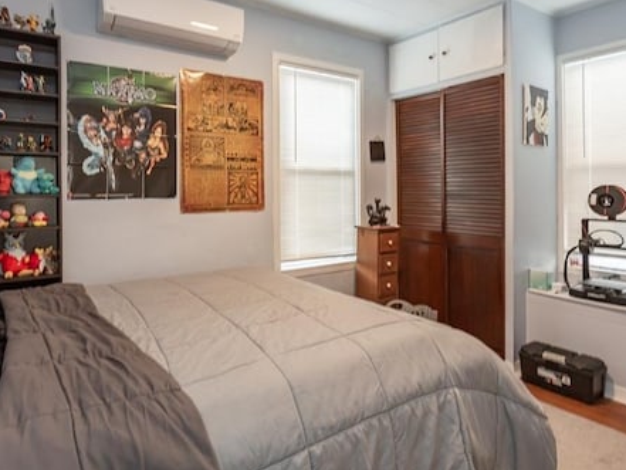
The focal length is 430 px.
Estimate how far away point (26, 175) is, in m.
2.301
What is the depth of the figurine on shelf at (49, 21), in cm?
233.4
